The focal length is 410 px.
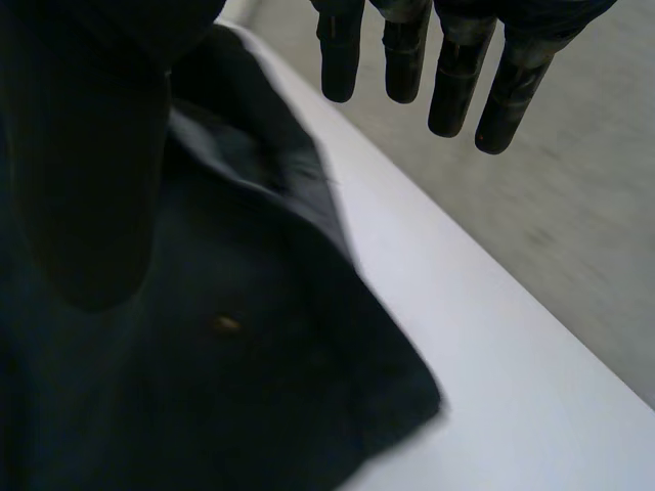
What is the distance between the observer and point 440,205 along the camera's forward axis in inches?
27.06

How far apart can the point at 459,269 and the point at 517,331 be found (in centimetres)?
11.0

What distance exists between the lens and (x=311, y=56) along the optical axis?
825 millimetres

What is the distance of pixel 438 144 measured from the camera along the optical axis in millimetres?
680

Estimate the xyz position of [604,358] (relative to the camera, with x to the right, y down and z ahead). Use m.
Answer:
(0.395, 0.164, 0.562)

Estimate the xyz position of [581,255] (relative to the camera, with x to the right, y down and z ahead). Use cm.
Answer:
(36.6, 1.9, 56.7)

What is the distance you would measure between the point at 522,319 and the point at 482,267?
92mm

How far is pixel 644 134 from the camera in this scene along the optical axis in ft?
1.669

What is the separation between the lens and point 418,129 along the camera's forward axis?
0.700 meters

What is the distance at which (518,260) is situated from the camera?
2.035 ft

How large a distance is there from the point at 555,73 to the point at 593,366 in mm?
410

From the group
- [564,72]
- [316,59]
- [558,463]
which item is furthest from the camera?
[316,59]

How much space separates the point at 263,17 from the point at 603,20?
66.0cm

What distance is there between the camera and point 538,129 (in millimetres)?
583

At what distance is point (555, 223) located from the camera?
0.583 metres

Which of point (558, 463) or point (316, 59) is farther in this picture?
point (316, 59)

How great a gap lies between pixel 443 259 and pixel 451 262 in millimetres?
15

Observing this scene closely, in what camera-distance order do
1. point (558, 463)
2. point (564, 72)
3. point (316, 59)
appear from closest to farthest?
point (558, 463), point (564, 72), point (316, 59)

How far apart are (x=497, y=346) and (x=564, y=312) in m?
0.174

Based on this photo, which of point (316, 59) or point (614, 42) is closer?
point (614, 42)

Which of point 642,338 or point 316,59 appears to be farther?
point 316,59

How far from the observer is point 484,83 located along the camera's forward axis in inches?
24.47

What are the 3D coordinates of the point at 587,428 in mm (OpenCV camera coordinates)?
(301, 212, 455)
